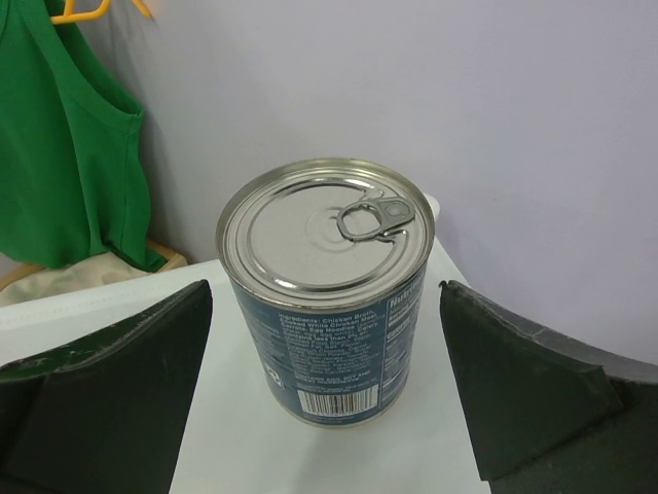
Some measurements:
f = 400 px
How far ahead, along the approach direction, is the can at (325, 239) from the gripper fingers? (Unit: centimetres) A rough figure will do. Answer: about 2 centimetres
